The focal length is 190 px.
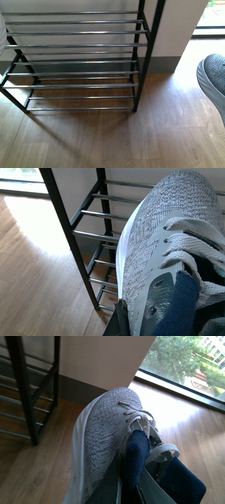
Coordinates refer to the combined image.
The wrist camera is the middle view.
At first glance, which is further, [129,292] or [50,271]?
[50,271]

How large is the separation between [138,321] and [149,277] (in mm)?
20

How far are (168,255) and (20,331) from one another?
2.257ft

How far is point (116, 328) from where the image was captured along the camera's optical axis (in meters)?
0.070

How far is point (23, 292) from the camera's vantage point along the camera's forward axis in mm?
731

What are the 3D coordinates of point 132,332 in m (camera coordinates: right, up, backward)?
(0.007, -0.030, -0.069)

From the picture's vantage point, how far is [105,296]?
2.173ft

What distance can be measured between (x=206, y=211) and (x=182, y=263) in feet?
0.270

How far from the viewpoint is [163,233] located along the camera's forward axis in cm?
10.6

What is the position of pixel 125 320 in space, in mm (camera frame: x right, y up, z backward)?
(5, -27, -75)

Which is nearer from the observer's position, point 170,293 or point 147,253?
point 170,293

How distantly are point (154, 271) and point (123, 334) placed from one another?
1.18 inches

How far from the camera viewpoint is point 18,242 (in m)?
0.941

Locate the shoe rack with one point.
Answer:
(102, 238)

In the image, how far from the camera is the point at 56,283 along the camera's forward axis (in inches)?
29.53

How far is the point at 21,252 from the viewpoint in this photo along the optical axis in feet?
2.924

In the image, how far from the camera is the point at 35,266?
0.822 meters

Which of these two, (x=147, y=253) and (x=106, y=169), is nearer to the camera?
(x=147, y=253)
